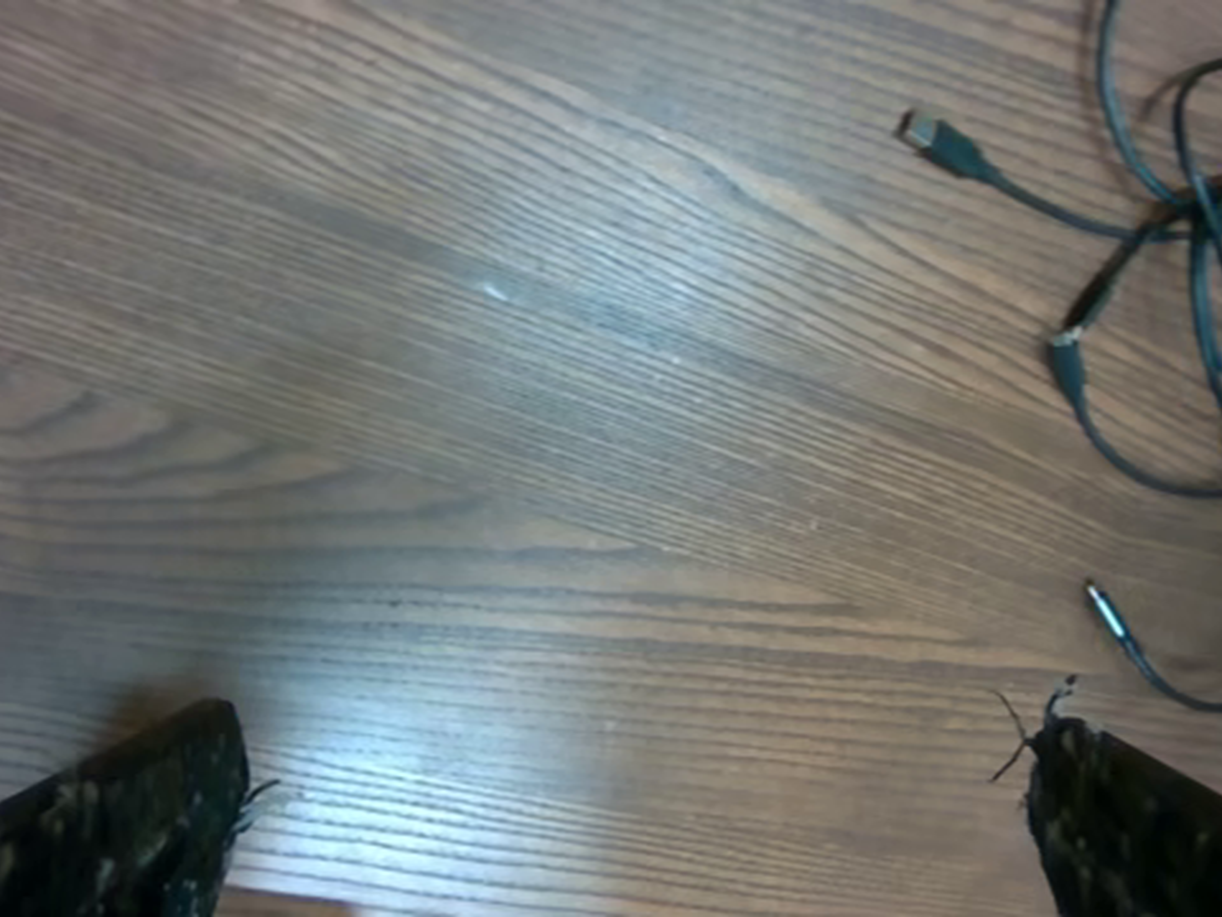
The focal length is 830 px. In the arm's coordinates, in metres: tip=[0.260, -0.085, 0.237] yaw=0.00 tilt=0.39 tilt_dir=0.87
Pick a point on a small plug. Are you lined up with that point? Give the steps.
Small plug: at (927, 136)
Where the gripper would land: (487, 446)
Offset right in the picture ≈ 0.183 m
Offset up in the picture ≈ 0.130 m
Picture right, in the arm's axes = (cos(yaw), sin(yaw)) = (cos(0.00), sin(0.00)) = (1.000, 0.000)
Picture up, in the arm's axes = (-sin(yaw), cos(yaw)) = (0.000, 1.000)
Move = offset right × picture right + offset up × picture up = 0.183 × (1.000, 0.000) + 0.130 × (0.000, 1.000) = (0.183, 0.130) m
Target = tip + move = (0.260, -0.085) + (0.183, 0.130) = (0.443, 0.045) m
Length of the move = √(0.183² + 0.130²) = 0.224 m
Lined up (within 0.02 m)? 0.224 ≥ 0.02, so no
